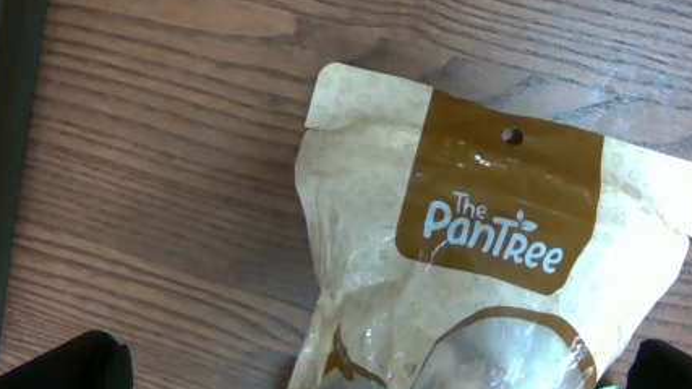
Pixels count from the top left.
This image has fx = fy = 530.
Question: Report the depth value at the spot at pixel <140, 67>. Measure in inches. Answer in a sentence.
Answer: The distance from the camera to the spot at pixel <140, 67> is 9.1 inches.

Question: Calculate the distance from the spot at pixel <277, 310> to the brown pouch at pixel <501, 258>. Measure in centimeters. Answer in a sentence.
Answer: The estimated distance from the brown pouch at pixel <501, 258> to the spot at pixel <277, 310> is 10.6 centimeters.

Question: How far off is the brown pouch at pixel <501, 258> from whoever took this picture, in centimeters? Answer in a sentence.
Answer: In this image, the depth of the brown pouch at pixel <501, 258> is roughly 18.1 centimeters.

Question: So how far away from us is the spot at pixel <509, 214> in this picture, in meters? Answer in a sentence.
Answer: The distance from the camera to the spot at pixel <509, 214> is 0.180 meters.

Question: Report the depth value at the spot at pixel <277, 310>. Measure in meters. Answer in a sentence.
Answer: The camera is separated from the spot at pixel <277, 310> by 0.238 meters.

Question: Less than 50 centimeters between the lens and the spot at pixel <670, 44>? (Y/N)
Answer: Y

